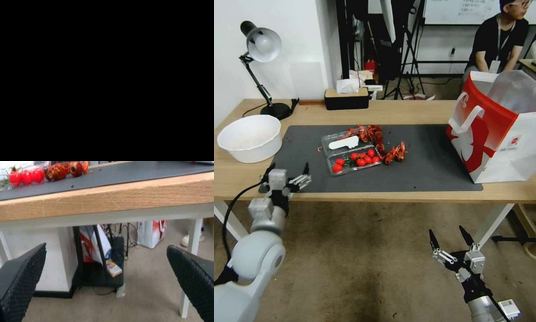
The distance between the lens and the tomatoes seen at x=15, y=178 is 35.1 cm.
Relative to the camera, pixel x=119, y=311 sits at a depth of 108.5 cm.
Of the two, pixel x=70, y=235 and pixel x=55, y=234, the one nearest the camera is pixel x=55, y=234.
Along the optical axis, pixel x=142, y=252 is offset behind pixel x=100, y=259 by 29.1 cm.
